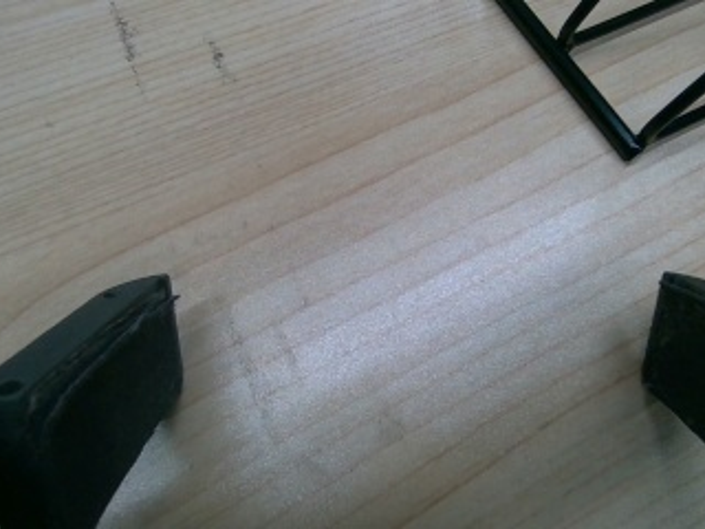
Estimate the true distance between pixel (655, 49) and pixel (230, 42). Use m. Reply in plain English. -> The real-world distance between pixel (655, 49) and pixel (230, 42) is approximately 0.113 m.
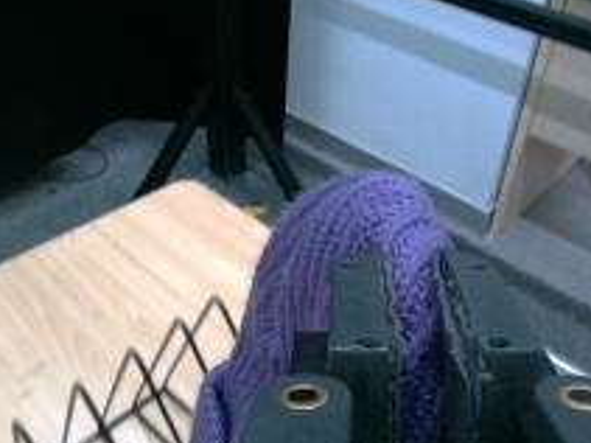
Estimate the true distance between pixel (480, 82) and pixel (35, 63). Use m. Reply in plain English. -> The real-world distance between pixel (480, 82) and pixel (35, 63) is approximately 1.139 m.
